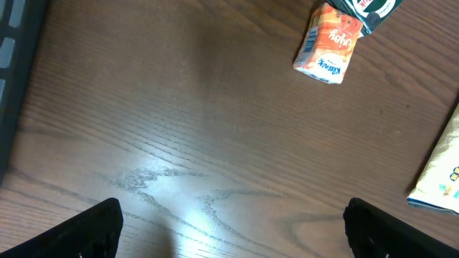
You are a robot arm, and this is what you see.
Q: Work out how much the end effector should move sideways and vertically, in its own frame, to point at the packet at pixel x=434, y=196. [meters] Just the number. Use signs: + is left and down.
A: (-0.290, 0.157)
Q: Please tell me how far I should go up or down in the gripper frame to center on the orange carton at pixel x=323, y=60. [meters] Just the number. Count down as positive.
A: -0.029
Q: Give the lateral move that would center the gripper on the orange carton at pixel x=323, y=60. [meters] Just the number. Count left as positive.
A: -0.100
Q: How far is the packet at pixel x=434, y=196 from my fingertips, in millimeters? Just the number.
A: 377
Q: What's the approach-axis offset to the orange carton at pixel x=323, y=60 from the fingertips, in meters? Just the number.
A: 0.188
